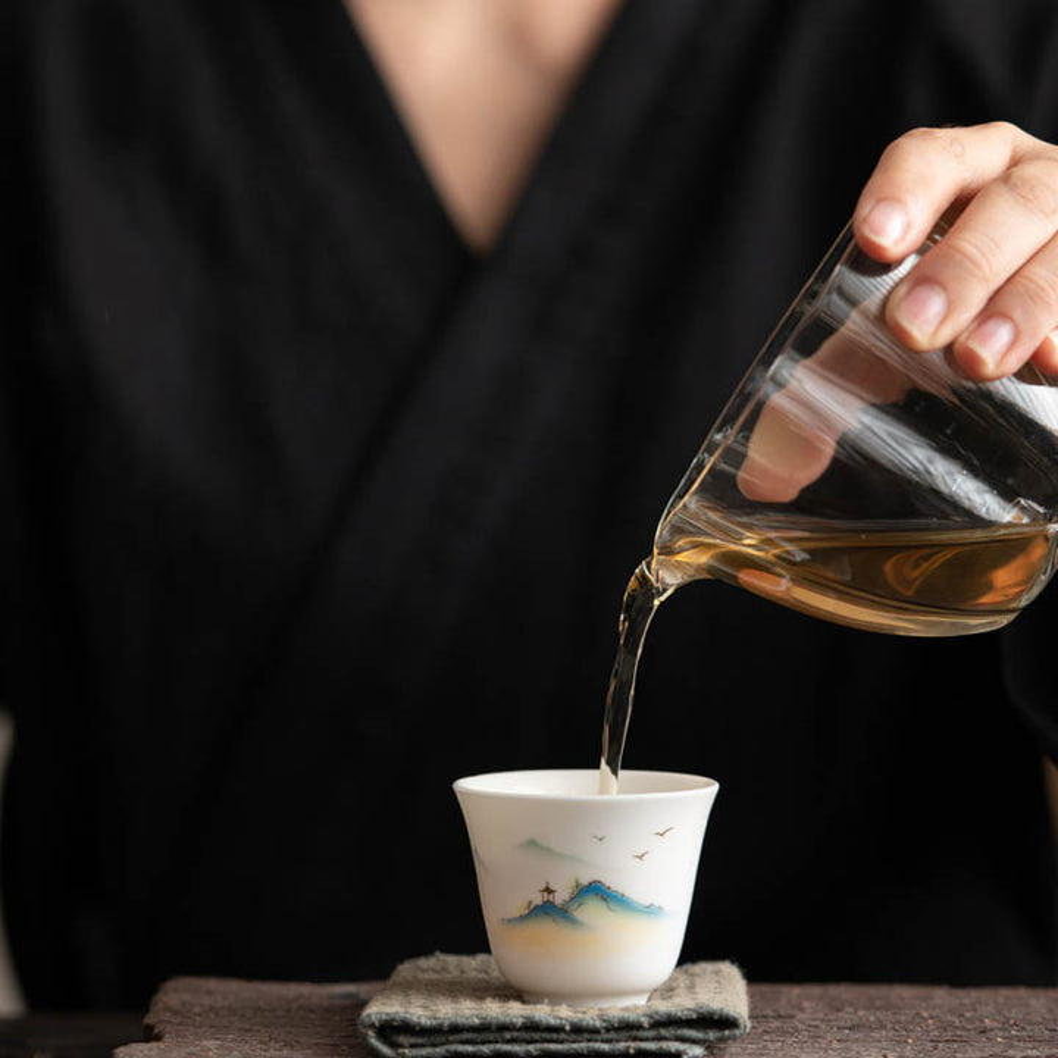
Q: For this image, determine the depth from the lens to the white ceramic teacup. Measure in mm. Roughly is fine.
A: 575 mm
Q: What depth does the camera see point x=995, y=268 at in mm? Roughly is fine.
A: 564 mm
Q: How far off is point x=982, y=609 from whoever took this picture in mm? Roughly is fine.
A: 598 mm
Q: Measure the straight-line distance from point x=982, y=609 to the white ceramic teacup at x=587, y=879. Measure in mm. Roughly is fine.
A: 119 mm
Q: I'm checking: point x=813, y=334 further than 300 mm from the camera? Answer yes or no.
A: yes
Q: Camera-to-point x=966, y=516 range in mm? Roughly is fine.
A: 565 mm
